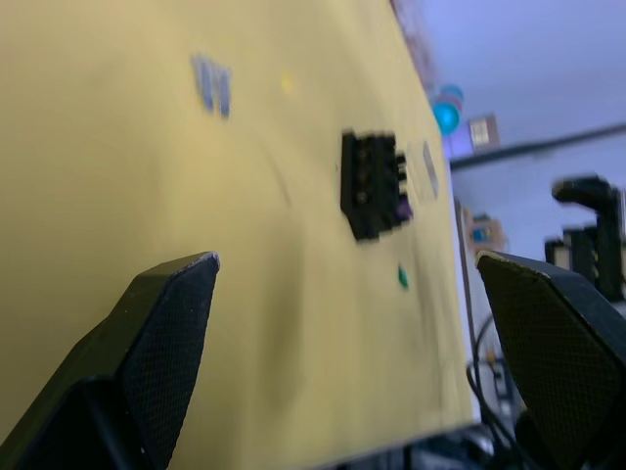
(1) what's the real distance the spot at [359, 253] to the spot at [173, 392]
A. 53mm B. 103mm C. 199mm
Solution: C
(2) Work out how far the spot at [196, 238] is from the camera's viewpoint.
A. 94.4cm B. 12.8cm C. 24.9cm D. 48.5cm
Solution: B
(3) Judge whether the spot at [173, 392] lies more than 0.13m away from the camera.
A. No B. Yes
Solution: A
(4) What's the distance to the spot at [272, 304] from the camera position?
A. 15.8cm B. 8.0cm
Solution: A
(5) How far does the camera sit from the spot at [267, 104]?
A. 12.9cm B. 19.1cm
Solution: B
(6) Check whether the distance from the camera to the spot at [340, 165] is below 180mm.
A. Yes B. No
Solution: B
